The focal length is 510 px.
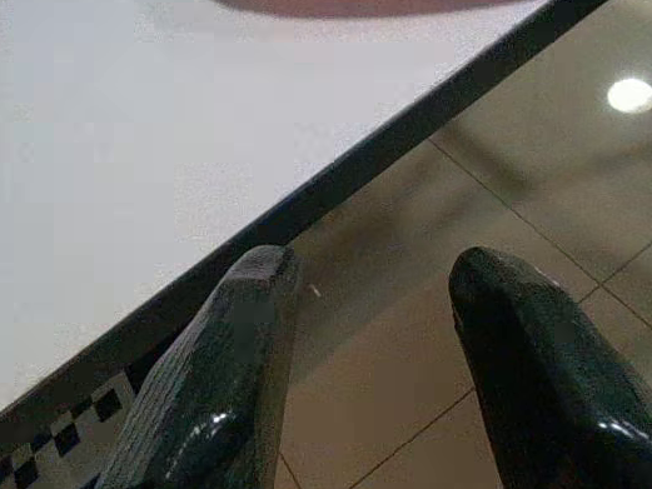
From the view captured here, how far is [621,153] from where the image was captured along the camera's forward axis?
0.81 meters

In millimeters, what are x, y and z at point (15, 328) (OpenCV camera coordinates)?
(-84, 23, 141)

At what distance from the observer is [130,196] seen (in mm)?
152

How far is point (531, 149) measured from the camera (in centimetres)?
84.9

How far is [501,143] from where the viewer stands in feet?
2.84

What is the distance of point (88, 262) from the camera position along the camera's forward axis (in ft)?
0.47

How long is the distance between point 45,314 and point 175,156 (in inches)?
2.24

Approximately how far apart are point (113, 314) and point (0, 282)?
0.04m

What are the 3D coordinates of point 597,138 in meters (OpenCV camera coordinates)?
(0.453, -0.177, 0.828)

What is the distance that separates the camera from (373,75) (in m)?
0.15

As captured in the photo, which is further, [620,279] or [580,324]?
[620,279]

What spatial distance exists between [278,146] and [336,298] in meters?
0.72

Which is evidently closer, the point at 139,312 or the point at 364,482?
the point at 139,312

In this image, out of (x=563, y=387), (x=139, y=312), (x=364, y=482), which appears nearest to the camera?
(x=563, y=387)

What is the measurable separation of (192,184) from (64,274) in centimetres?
4.3

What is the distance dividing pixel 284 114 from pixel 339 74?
22mm

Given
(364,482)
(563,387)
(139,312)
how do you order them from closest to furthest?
(563,387)
(139,312)
(364,482)

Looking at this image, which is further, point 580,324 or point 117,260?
point 117,260

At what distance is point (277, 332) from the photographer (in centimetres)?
7.2

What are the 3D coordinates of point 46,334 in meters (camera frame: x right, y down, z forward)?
(-0.074, 0.024, 0.137)

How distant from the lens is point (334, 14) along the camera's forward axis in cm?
16.9

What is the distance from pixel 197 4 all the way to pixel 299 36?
52mm

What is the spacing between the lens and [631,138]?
2.675 feet
